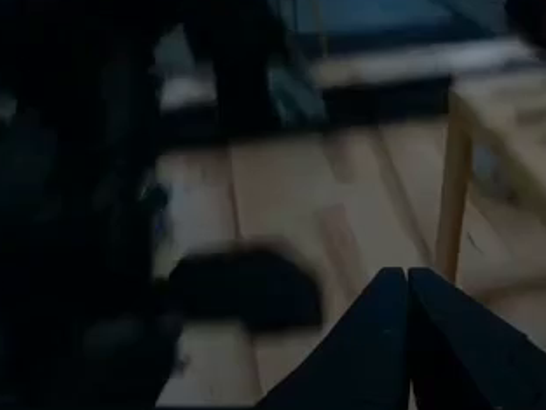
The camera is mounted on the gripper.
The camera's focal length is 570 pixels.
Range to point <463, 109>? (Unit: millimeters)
304 mm or so.

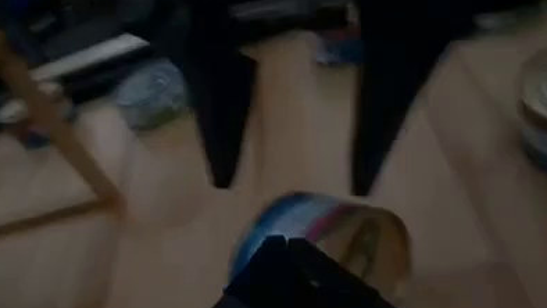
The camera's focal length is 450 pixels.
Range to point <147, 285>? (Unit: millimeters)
299 mm or so.

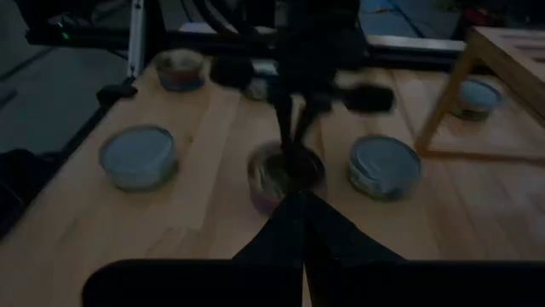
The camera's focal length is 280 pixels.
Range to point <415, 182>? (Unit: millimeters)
324 mm or so.

